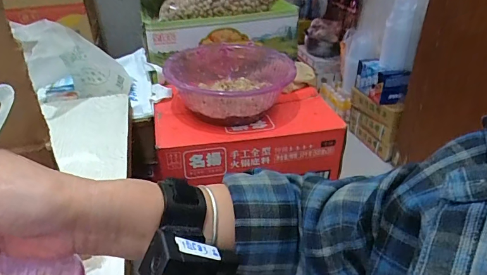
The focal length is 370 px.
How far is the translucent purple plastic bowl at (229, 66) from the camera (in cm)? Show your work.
Edges: (165, 78), (296, 68)
Actual size ≈ 33.1 cm
Size in pixels = √((296 - 165)² + (78 - 68)²) = 131 px
Depth = focal length · actual size / size in pixels = 370 · 33.1 / 131 = 93.5 cm
